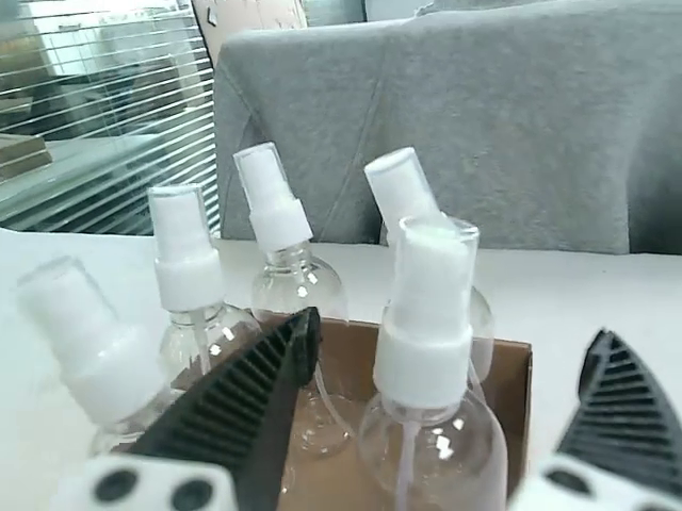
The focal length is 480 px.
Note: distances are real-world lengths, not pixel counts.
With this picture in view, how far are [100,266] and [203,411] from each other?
0.442 meters

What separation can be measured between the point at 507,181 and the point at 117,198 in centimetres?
81.1

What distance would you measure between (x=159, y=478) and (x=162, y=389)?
5.9cm

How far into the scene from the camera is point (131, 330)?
0.122 meters

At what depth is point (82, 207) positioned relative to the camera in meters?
0.854

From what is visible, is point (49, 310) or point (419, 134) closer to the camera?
point (49, 310)

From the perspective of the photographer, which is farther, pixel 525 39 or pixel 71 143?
pixel 71 143

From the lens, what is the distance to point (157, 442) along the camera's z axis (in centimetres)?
8.4

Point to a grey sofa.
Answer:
(458, 118)

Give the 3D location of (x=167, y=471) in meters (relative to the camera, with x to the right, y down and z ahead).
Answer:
(-0.028, 0.032, 0.073)

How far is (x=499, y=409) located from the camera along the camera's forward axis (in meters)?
0.232

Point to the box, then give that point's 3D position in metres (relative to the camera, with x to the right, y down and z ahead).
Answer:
(506, 373), at (0.071, 0.054, 0.222)

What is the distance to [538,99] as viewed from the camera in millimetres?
312

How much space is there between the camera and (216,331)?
0.171m

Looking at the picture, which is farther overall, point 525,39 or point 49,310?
point 525,39

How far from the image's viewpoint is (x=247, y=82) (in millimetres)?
414

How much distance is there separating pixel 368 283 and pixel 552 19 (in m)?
0.220

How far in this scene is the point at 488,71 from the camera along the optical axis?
0.314 m

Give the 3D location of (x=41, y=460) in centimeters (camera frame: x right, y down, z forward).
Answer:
(-16.8, 11.1, 25.9)
